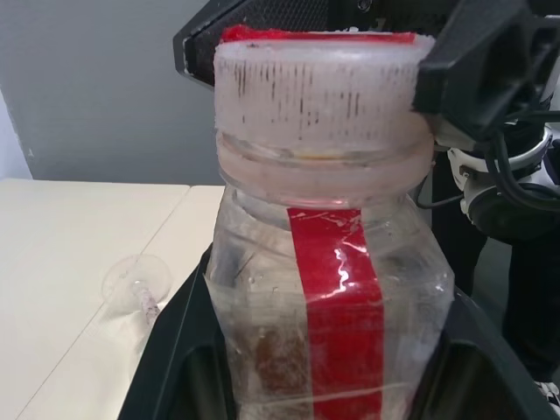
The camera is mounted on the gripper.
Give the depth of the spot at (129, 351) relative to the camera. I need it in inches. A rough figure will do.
13 inches
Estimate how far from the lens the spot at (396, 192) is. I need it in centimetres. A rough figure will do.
6 centimetres
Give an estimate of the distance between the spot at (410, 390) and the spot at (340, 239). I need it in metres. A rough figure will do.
0.03 metres
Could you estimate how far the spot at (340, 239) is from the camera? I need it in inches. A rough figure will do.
2 inches
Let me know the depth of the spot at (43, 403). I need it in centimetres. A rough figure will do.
28 centimetres
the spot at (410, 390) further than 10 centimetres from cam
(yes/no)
no
